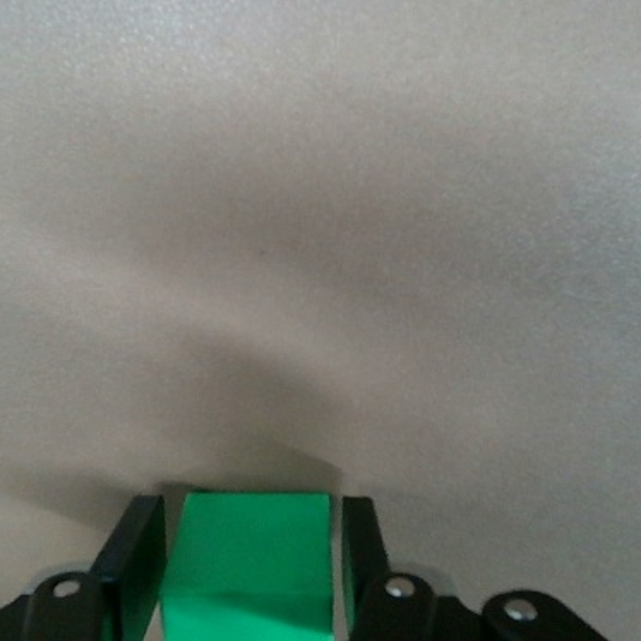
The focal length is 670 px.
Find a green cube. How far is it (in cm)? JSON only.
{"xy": [251, 578], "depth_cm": 13.0}
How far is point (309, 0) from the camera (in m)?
0.126
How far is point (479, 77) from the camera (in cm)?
13.0
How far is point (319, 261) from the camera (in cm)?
14.3
